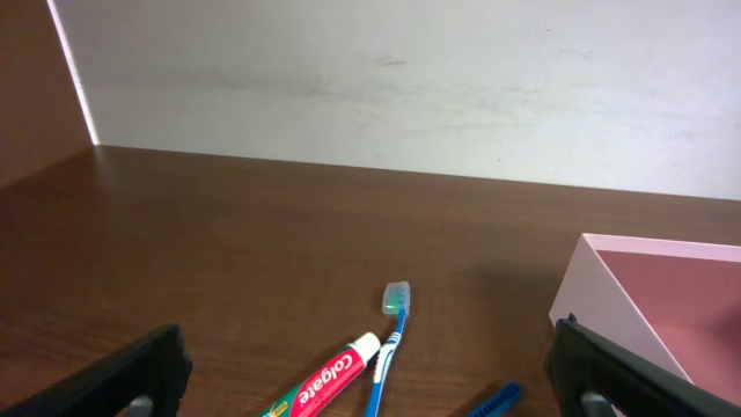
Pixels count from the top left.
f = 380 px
In this camera frame, is the blue comb @ x=505, y=397 above or below where the gripper is pointing, i.e. should it move up or down? Answer in a sentence.
Answer:
Nudge it down.
what's the in-plane offset to the toothpaste tube from the tool tip's line
No need to be exact. Answer in a sentence.
Answer:
Slide 4 cm to the left and 15 cm down.
How far left or right should I steer the arm to line up with the blue comb @ x=505, y=397? No need to be exact. Tell me briefly.
Answer:
Roughly 10 cm to the right for the blue comb @ x=505, y=397.
